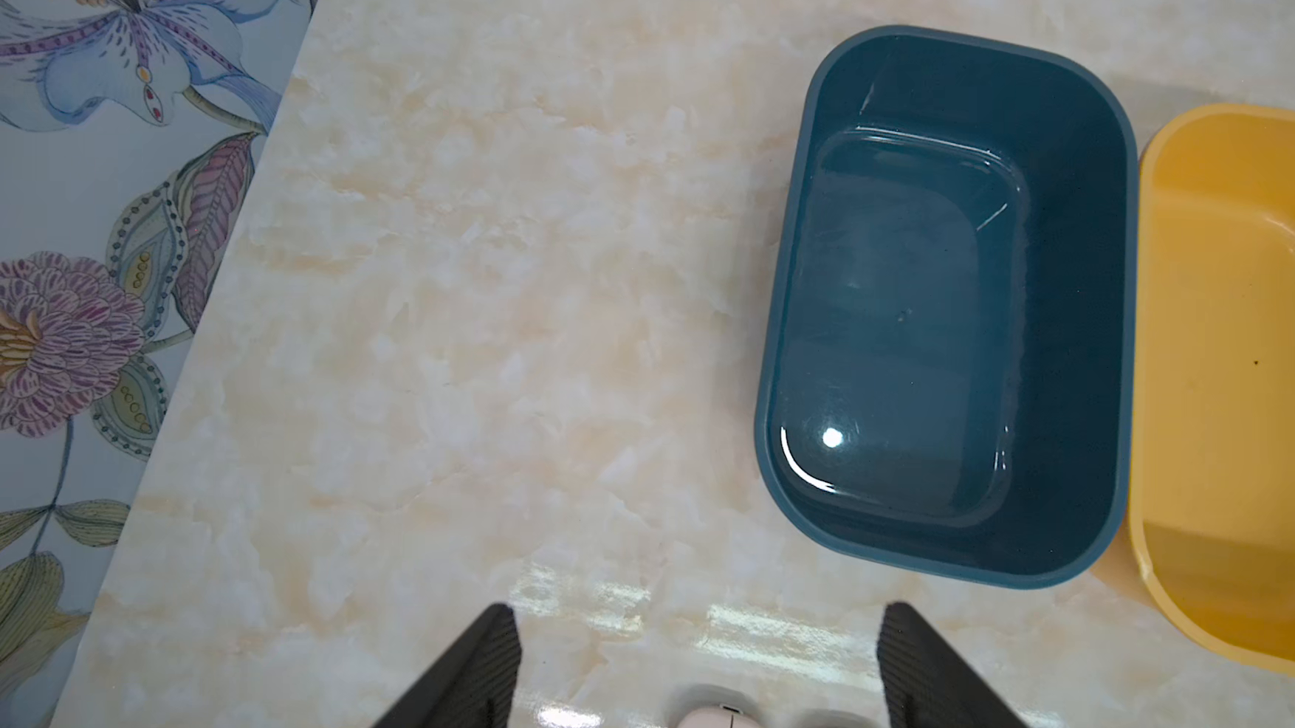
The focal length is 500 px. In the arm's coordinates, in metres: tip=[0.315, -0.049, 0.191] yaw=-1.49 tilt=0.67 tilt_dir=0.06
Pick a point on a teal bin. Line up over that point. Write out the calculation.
Teal bin: pixel (942, 427)
Going straight down, the gripper lands at: (699, 521)
Error right in the picture ≈ 0.136 m
Error up in the picture ≈ 0.047 m
Picture right, in the arm's axes = (cos(yaw), sin(yaw)) = (cos(-1.49), sin(-1.49)) = (0.081, -0.997)
Picture up, in the arm's axes = (-sin(yaw), cos(yaw)) = (0.997, 0.081)
Move = error right × picture right + error up × picture up = 0.136 × (0.081, -0.997) + 0.047 × (0.997, 0.081) = (0.058, -0.132) m
Goal = tip + move = (0.315, -0.049) + (0.058, -0.132) = (0.373, -0.181) m
Length of the move = √(0.058² + (-0.132)²) = 0.144 m
Lined up before the move (within 0.02 m)? 0.144 ≥ 0.02, so no
